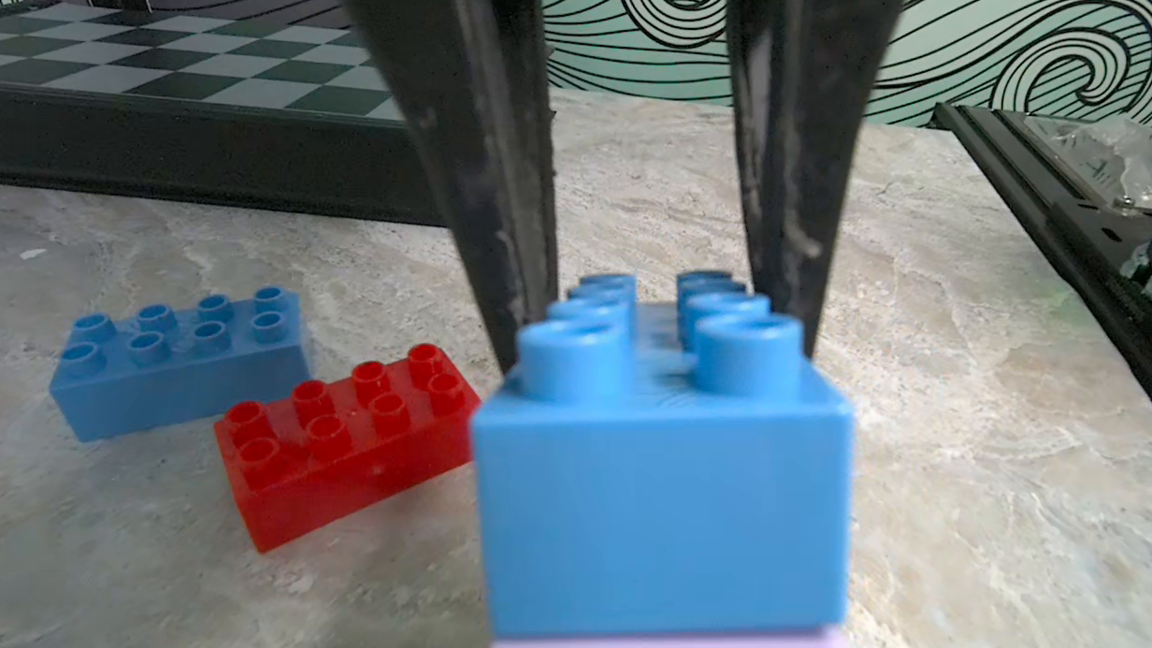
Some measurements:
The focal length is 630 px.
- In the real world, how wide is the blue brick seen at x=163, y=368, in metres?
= 0.035
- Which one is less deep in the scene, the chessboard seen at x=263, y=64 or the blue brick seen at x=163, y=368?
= blue brick
